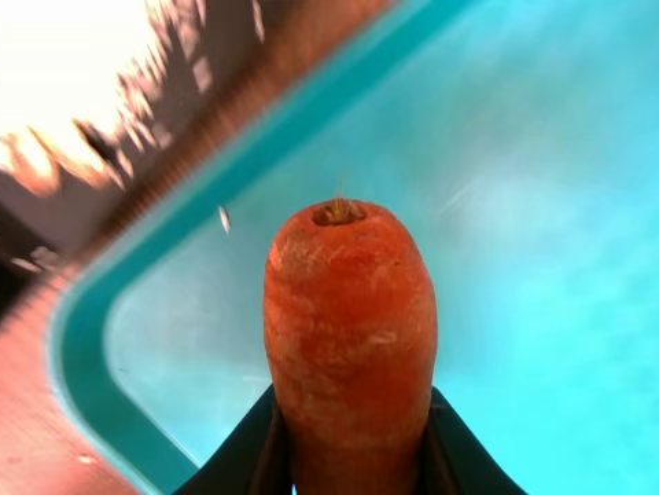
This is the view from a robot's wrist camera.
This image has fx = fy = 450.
Distance to the spot at <190, 212> exceeds distance to the spot at <338, 374> by how much? Measure in cm.

Approx. 9.6 centimetres

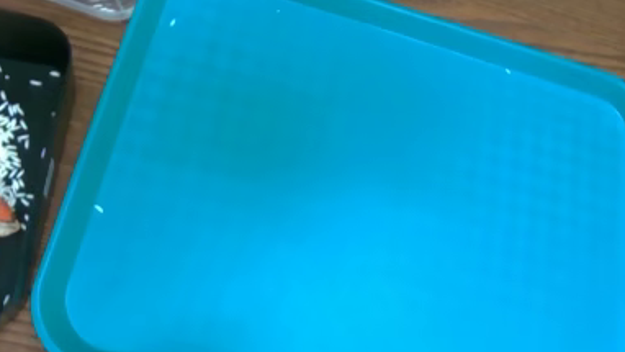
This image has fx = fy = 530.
Distance to the spot at <436, 22> exceeds distance to the spot at <53, 133> by how much? Measure in cm.

Approx. 6.9 centimetres

